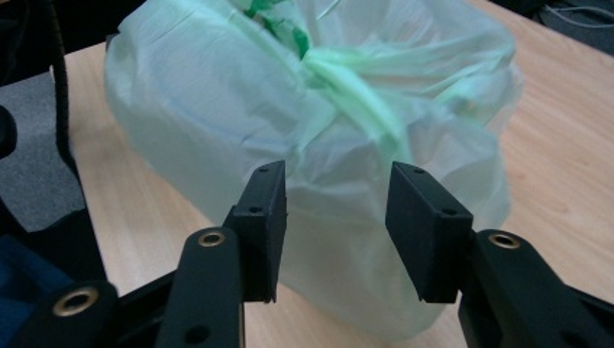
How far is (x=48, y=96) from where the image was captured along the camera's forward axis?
1340 millimetres

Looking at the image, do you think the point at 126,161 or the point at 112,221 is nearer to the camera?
the point at 112,221

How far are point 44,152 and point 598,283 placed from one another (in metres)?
1.502

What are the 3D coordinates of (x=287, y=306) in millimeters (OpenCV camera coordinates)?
(-14, 98, 232)

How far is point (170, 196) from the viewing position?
0.969 ft

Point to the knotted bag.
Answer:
(326,109)

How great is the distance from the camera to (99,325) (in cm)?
4.9

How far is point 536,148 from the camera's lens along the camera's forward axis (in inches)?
12.23

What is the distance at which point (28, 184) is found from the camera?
3.492ft

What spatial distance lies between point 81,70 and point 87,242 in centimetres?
24.3

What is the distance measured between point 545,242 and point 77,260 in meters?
0.429

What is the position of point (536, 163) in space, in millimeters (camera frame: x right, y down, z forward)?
(221, -10, 300)

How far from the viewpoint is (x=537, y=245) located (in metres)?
0.252

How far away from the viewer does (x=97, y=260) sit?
1.024 feet

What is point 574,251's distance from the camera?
248 mm

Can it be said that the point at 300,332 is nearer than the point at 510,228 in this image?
Yes

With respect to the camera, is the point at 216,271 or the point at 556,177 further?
the point at 556,177

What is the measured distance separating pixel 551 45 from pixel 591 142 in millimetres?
171
